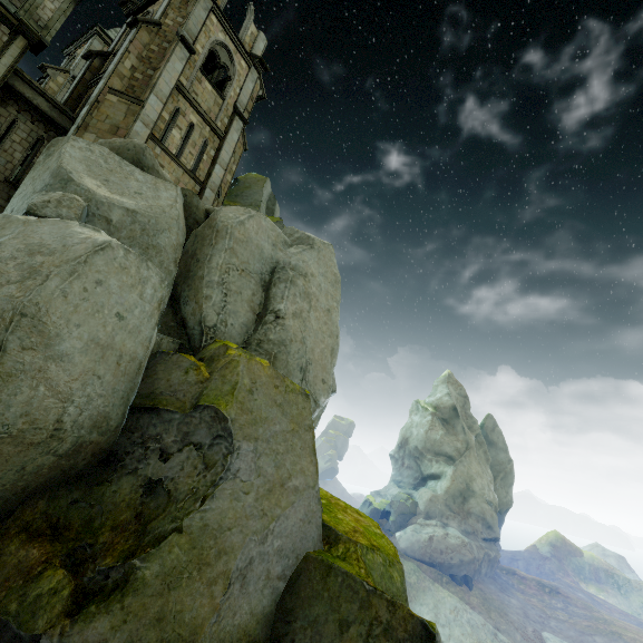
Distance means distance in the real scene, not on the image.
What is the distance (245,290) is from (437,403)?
5210cm

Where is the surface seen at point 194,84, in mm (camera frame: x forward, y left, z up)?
(19392, 6683, 12508)

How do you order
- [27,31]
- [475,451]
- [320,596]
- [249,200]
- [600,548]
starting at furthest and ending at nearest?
1. [600,548]
2. [475,451]
3. [249,200]
4. [27,31]
5. [320,596]

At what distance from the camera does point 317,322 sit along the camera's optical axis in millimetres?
17112

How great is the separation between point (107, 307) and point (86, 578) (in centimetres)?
538

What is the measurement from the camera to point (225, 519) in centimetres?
793

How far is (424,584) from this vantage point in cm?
3790

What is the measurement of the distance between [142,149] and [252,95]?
1354 cm

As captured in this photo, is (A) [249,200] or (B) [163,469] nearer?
(B) [163,469]

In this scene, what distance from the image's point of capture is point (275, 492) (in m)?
8.95

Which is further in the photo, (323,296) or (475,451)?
(475,451)

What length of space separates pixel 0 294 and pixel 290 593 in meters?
8.76

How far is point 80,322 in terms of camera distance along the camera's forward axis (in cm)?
768

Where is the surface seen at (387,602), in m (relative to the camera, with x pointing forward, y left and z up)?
(8.09, -1.53, -6.54)

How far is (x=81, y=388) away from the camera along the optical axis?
7784 mm

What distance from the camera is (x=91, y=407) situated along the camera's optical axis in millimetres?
8016

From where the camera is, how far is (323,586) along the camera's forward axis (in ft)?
27.1

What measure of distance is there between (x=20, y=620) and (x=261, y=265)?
40.5 feet

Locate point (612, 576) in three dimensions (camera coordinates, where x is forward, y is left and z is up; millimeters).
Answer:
(54059, -46119, -40471)

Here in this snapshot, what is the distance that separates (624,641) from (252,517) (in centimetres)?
4953

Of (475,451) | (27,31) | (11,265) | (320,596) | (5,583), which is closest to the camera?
(5,583)

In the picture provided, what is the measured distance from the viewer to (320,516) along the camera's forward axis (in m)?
9.68

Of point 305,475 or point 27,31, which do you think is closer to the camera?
point 305,475
